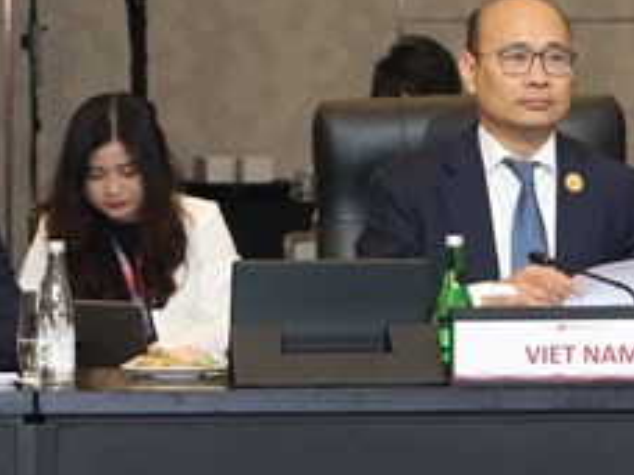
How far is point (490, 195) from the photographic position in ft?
24.4

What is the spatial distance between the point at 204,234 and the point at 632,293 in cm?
228

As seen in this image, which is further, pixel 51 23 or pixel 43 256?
pixel 51 23

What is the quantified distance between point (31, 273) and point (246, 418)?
8.63 ft

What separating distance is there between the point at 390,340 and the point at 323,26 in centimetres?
769

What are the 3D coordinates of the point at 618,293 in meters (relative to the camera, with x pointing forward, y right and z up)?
(6.20, 0.41, -0.08)

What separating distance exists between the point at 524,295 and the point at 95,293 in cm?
177

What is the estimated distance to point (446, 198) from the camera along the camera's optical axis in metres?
7.35

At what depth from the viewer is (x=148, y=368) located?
603 cm

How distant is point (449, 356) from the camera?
239 inches

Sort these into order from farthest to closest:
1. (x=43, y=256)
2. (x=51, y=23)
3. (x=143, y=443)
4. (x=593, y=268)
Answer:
(x=51, y=23)
(x=43, y=256)
(x=593, y=268)
(x=143, y=443)

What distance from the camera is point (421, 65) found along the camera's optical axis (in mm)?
9605

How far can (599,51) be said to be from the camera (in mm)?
13590

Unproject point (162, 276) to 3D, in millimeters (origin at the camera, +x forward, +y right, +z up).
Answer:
(8189, -276, -70)

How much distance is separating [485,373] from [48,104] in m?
7.71

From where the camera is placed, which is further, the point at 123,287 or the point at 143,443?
the point at 123,287

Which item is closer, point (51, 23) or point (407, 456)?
point (407, 456)

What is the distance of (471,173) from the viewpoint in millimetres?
7382

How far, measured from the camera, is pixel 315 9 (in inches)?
530

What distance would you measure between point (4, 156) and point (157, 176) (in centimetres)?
509

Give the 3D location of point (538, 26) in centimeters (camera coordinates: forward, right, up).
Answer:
(729, 35, 34)

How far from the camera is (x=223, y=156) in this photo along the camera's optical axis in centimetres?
1316

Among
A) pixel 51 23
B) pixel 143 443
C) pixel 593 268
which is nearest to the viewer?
pixel 143 443
